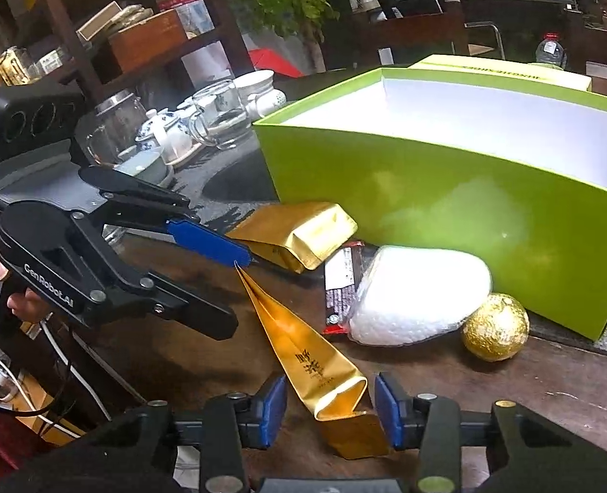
[request] What depth would a depth sensor at the camera report for the point at (x=361, y=96)?
[reply] 35.8 cm
[request] Distance between the point at (x=574, y=235) and the point at (x=361, y=96) please
[reply] 27.9 cm
[request] Quick one: the point at (x=137, y=106) nearer the lens than the point at (x=305, y=144)? Write 1 for yes and 0 for no.
[reply] 0
[request] what depth is the point at (x=179, y=40) at
[reply] 85.6 cm
[request] Where along the depth axis is the point at (x=308, y=238), counting from the camera?
[reply] 24.9 cm
[request] Depth estimate for the point at (x=574, y=235), please.
[reply] 13.3 cm
[request] For the log: distance between the point at (x=308, y=238) and the point at (x=179, y=40)?
[reply] 91.2 cm
[request] What's the range from the camera to the point at (x=367, y=45)?
[reply] 118.9 cm
